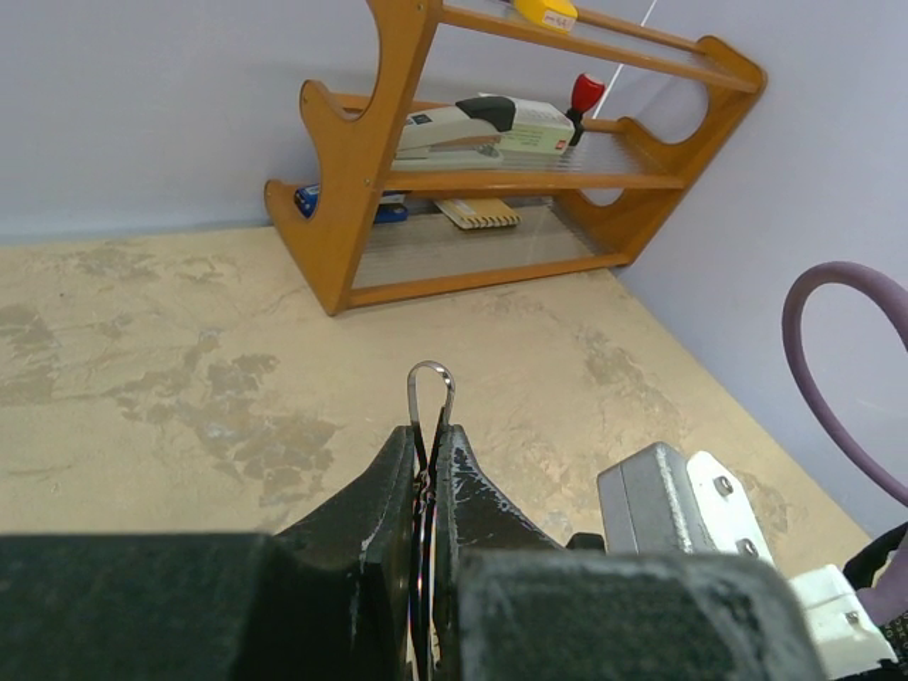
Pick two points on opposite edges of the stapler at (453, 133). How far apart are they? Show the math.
Actual size ≈ 5.5 cm
Endpoints: (452, 105), (455, 168)
Size in the image = √((455 - 452)² + (168 - 105)²) = 63 px
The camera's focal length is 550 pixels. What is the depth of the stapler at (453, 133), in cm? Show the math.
Distance from the camera = focal length × actual size / size in the image = 550 × 5.5 / 63 = 48.0 cm
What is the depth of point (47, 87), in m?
0.443
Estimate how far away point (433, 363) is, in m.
0.530
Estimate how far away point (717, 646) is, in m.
0.031
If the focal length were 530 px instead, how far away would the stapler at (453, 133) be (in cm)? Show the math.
Distance from the camera = focal length × actual size / size in the image = 530 × 5.5 / 63 = 46.3 cm
